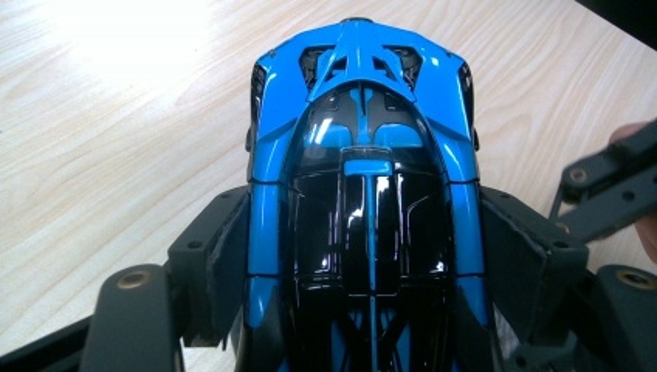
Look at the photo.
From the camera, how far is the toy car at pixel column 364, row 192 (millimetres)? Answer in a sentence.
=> I'd say 80 mm.
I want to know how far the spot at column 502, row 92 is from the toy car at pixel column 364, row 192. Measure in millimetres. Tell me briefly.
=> Close to 255 mm.
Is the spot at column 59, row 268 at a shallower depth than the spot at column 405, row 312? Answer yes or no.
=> no
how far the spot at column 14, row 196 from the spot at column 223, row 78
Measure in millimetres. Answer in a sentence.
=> My estimate is 138 mm.
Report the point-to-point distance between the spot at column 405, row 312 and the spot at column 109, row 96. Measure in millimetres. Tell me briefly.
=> About 229 mm, straight-line.
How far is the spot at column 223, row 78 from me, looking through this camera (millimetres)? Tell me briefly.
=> Roughly 237 mm.
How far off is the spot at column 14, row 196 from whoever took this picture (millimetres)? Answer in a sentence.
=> I'd say 181 mm.
